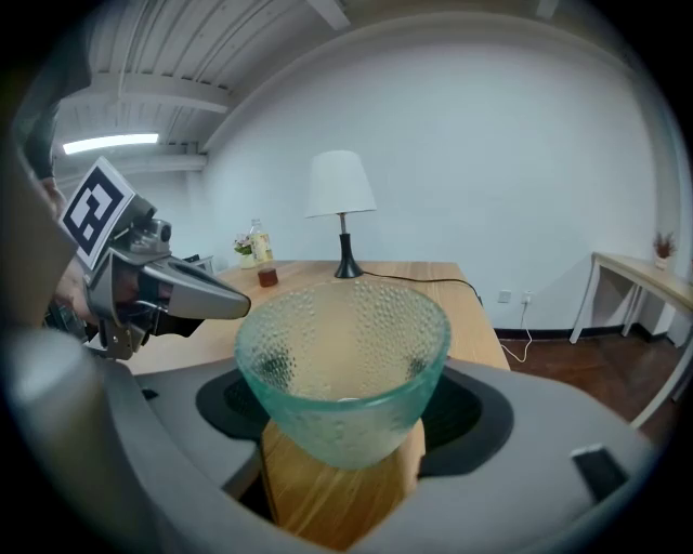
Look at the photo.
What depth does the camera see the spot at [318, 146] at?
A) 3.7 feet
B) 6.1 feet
A

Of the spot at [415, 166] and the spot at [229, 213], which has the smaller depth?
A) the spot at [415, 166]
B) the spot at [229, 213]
A

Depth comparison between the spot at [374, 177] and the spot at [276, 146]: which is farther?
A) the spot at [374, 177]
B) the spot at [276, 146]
B

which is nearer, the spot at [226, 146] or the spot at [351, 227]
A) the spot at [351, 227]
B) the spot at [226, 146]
A

